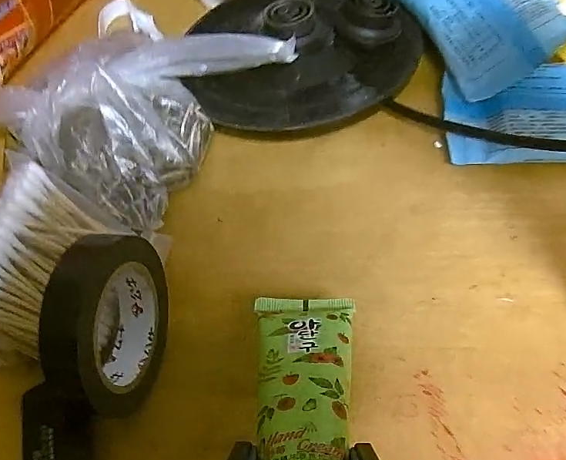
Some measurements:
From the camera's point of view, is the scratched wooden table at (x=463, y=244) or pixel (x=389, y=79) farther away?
pixel (x=389, y=79)
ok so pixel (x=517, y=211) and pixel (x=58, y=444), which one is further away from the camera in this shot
pixel (x=517, y=211)
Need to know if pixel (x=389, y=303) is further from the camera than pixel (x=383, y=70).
no
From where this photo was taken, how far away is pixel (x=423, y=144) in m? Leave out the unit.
0.293
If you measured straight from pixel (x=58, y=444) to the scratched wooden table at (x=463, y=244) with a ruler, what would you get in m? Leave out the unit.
0.198
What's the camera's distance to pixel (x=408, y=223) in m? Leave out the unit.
0.268
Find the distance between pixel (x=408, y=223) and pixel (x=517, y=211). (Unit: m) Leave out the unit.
0.054
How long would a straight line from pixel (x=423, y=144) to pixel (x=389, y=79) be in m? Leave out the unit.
0.040
